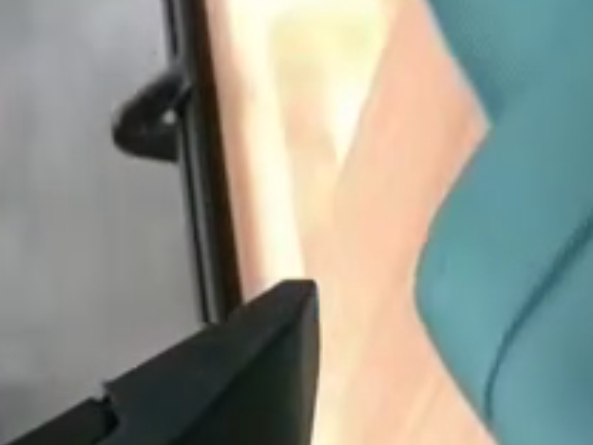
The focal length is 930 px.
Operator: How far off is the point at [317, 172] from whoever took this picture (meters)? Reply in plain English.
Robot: The point at [317, 172] has a depth from the camera of 0.520 meters.
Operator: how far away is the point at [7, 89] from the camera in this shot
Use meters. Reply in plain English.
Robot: From the lens, the point at [7, 89] is about 2.806 meters away.
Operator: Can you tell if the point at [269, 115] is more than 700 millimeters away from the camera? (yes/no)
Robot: no
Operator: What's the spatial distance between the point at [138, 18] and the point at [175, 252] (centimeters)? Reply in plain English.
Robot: Straight-line distance, the point at [138, 18] to the point at [175, 252]: 60.5 centimeters.
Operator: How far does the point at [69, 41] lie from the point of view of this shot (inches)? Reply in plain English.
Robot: From the lens, the point at [69, 41] is about 101.3 inches away.
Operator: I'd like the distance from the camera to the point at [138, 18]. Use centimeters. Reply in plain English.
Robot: The z-distance from the camera to the point at [138, 18] is 233.8 centimeters.
